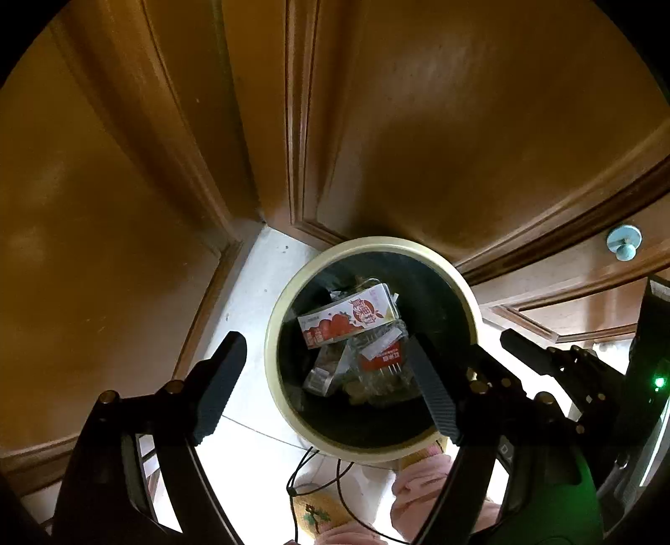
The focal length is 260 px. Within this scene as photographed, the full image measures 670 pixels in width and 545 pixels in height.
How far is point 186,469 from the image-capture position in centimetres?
4.6

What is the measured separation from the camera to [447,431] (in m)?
0.075

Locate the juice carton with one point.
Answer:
[349, 315]

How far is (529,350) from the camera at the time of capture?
0.568 ft

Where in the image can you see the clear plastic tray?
[379, 369]

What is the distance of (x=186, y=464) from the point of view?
0.156ft

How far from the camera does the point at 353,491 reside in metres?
0.437

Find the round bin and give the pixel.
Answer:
(281, 323)
